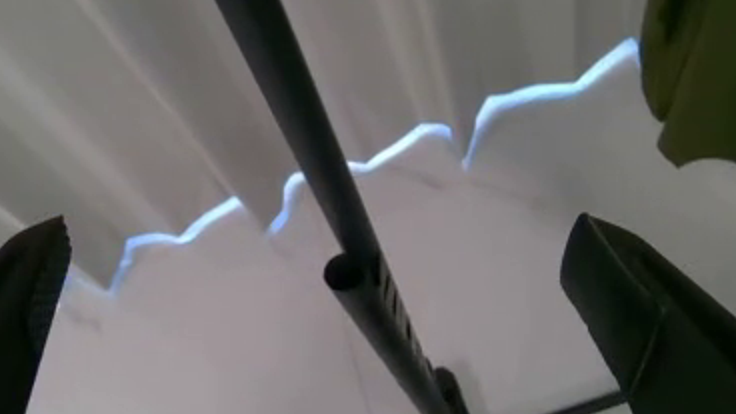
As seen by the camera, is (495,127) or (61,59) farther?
(495,127)

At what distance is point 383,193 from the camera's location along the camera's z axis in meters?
1.305

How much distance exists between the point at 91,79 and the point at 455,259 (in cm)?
68.8

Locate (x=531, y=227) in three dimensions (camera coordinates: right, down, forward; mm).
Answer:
(277, 38, 1187)

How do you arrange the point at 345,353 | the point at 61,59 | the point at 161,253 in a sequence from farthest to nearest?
the point at 161,253 → the point at 345,353 → the point at 61,59

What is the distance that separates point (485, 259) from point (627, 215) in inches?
9.26

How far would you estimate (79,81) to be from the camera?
98.7cm

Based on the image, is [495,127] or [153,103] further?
[495,127]

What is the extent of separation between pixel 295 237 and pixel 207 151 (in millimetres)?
274

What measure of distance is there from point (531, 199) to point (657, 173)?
0.202m

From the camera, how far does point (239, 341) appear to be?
1.192 m

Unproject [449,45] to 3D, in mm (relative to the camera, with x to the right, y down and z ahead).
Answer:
(125, -260, 1107)

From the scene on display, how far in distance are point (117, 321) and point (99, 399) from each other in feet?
0.550

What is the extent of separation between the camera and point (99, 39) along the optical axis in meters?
0.938

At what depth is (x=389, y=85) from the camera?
47.98 inches

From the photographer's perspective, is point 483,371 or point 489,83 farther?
point 489,83

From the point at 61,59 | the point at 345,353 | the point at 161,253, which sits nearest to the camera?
the point at 61,59

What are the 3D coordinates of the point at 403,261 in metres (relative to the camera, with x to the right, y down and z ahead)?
(0.059, 0.100, 1.206)

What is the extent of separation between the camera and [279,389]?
1.121 m

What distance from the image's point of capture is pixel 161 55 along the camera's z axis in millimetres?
979

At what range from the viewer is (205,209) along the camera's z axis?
1.331m

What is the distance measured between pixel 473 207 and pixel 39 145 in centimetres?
78.6

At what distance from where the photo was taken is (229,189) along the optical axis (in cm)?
119.7
